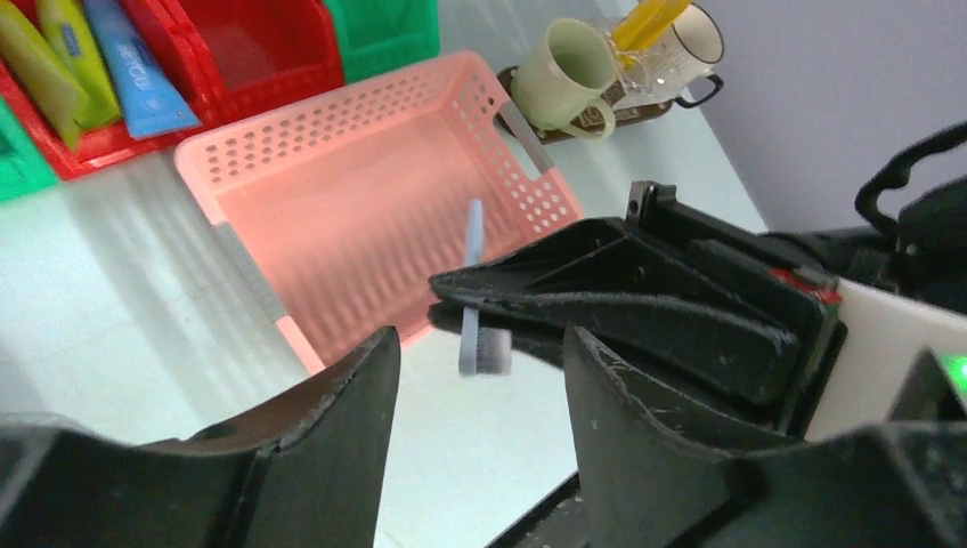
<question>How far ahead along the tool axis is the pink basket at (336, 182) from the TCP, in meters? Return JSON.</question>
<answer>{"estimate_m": 0.290}</answer>
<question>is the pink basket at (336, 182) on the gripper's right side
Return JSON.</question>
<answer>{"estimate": false}</answer>
